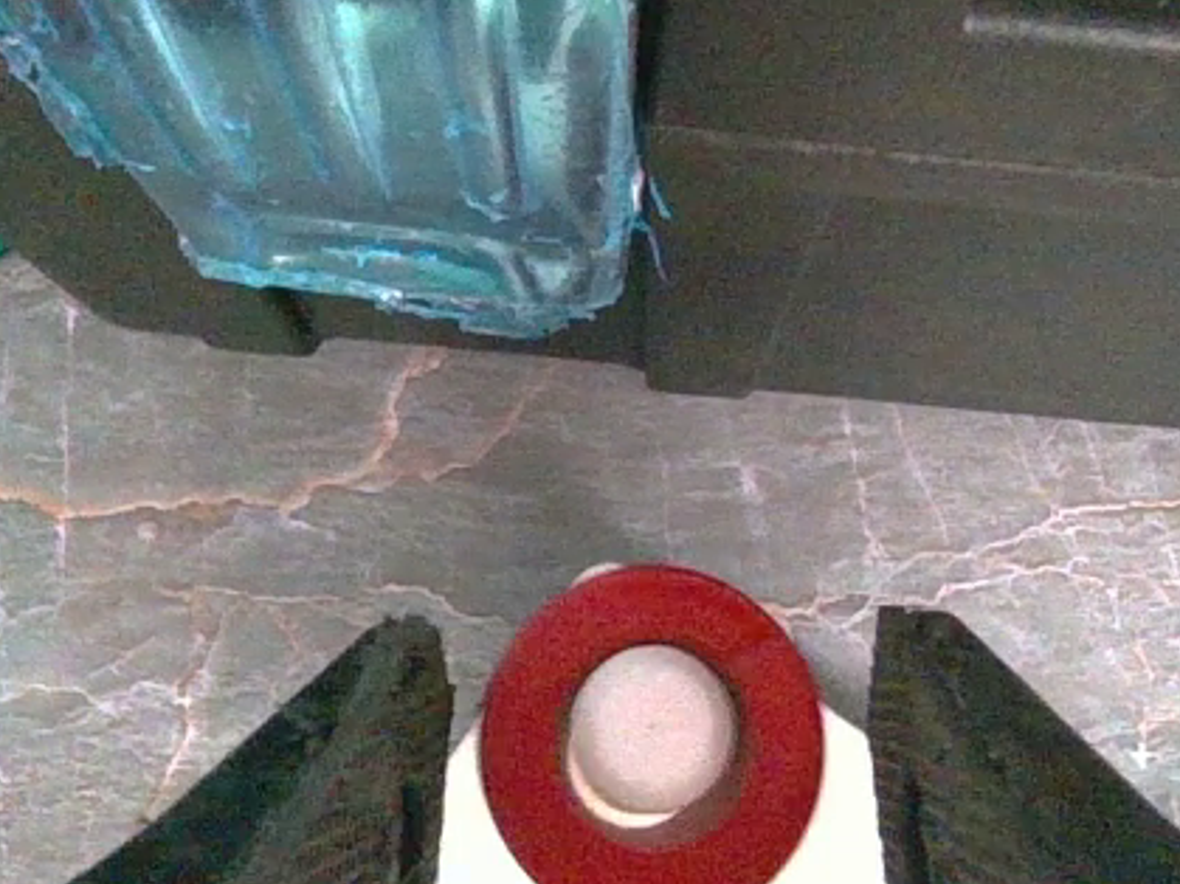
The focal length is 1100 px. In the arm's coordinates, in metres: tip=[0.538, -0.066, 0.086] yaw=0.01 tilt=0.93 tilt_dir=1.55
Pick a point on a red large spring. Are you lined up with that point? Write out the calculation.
Red large spring: at (651, 741)
Going straight down, the gripper lands at: (676, 722)
Offset right in the picture ~ -0.002 m
Offset up in the picture ~ -0.002 m
Picture right, in the arm's axes = (cos(yaw), sin(yaw)) = (cos(0.01), sin(0.01)) = (1.000, 0.010)
Picture up, in the arm's axes = (-sin(yaw), cos(yaw)) = (-0.010, 1.000)
Move = offset right * picture right + offset up * picture up = -0.002 * (1.000, 0.010) + (-0.002) * (-0.010, 1.000) = (-0.002, -0.002) m
Goal = tip + move = (0.538, -0.066) + (-0.002, -0.002) = (0.536, -0.068) m
Length of the move = sqrt((-0.002)**2 + (-0.002)**2) = 0.003 m
Lined up (within 0.02 m)? 0.003 < 0.02, so yes
